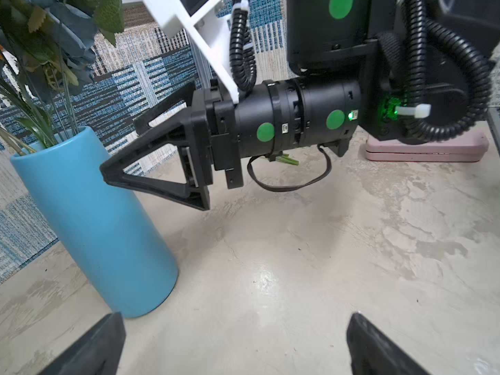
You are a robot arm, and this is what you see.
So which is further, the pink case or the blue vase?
The pink case.

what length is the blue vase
Approximately 0.21 m.

